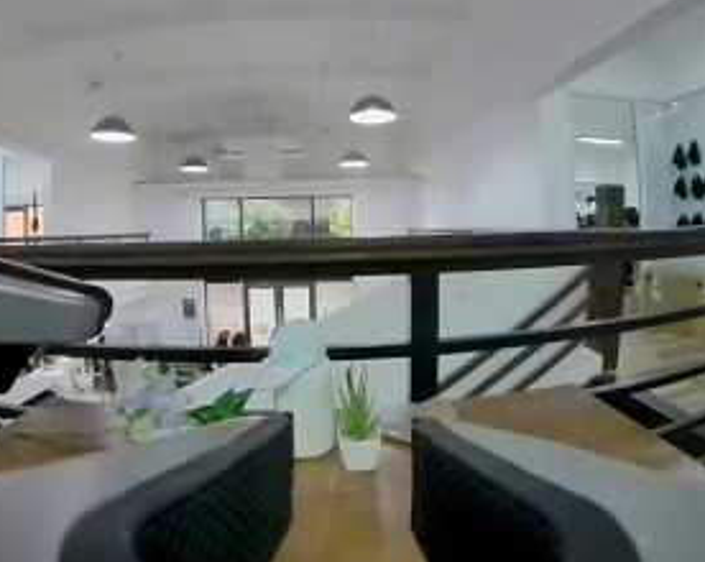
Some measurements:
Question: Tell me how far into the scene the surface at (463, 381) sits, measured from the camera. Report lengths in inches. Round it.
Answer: 91 inches.

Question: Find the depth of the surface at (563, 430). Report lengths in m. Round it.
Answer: 0.54 meters.

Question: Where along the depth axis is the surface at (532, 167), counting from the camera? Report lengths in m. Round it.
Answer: 3.34 meters.

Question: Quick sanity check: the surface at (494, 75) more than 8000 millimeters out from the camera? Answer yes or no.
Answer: No.

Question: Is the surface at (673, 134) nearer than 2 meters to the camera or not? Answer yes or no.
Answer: No.

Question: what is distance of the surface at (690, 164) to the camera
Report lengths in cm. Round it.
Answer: 311 centimeters.

